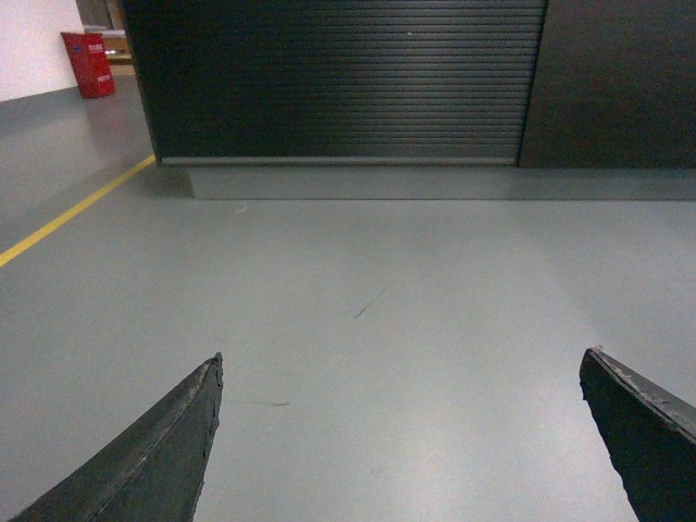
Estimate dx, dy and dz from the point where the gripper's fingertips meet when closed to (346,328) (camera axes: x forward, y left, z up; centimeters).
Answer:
(94.1, 3.4, -11.7)

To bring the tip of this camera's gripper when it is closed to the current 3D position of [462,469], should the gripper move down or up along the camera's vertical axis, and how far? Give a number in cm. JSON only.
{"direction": "down", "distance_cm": 30.9}

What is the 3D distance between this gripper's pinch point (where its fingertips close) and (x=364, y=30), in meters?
1.489

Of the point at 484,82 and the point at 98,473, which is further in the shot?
the point at 484,82

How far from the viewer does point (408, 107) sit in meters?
1.477

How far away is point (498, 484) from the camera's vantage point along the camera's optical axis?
0.702 metres

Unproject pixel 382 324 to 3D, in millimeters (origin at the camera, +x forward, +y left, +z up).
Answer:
(1053, -61, -131)

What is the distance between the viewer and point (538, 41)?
1.363 m

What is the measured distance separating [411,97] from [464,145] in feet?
0.822

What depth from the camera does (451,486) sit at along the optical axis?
700mm

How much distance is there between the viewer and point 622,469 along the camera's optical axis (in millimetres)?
87

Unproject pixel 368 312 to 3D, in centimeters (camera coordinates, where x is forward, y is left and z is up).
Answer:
(109.3, -2.8, -10.6)

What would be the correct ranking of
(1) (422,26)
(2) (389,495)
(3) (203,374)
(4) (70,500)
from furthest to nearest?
1. (1) (422,26)
2. (2) (389,495)
3. (3) (203,374)
4. (4) (70,500)

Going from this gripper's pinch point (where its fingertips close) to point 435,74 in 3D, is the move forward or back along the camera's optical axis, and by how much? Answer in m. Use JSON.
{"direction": "forward", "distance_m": 1.323}

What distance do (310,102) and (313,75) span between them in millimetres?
87

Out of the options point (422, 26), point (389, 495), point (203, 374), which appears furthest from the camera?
point (422, 26)

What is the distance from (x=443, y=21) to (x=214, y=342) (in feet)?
3.812

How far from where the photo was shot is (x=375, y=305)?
112.0 cm

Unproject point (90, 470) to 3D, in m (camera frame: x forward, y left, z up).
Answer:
(0.070, 0.043, -0.032)

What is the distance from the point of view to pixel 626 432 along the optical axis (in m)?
0.082

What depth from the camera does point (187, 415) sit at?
0.081m

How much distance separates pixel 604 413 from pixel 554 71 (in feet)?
5.151

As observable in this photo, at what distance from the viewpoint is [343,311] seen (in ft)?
3.603

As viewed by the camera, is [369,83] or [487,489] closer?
[487,489]

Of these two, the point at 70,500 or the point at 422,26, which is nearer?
the point at 70,500

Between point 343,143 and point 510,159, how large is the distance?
0.595m

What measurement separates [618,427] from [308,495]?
0.696 meters
